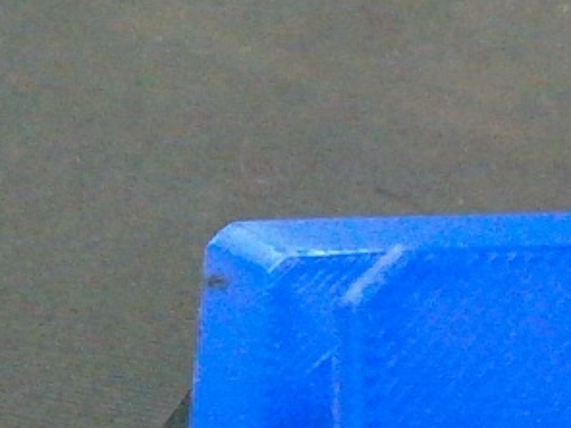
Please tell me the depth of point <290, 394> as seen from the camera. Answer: approximately 62 mm
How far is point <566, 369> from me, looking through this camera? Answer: approximately 61 mm
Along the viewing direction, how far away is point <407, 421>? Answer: approximately 60 mm
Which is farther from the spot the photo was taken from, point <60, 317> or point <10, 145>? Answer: point <10, 145>
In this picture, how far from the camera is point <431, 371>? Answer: approximately 62 mm
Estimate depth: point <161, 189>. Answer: approximately 437 mm
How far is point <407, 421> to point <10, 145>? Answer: approximately 454 mm
